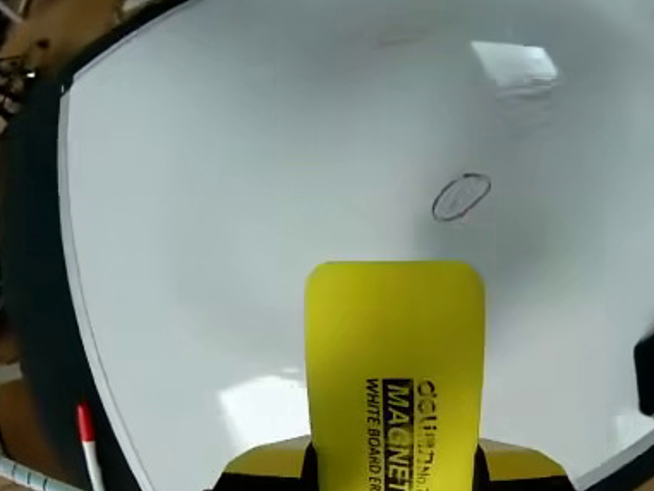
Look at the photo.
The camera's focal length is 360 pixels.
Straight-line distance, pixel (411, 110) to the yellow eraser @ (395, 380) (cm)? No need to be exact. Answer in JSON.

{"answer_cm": 23}

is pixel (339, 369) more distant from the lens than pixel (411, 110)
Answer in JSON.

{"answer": false}

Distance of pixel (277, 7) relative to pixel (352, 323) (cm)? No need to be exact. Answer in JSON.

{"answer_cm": 33}

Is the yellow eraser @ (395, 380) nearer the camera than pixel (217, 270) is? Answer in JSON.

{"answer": true}

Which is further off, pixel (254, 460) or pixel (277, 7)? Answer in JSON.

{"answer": "pixel (277, 7)"}

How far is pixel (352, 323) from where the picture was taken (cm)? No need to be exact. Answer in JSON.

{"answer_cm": 9}

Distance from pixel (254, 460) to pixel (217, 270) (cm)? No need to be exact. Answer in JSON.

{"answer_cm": 20}

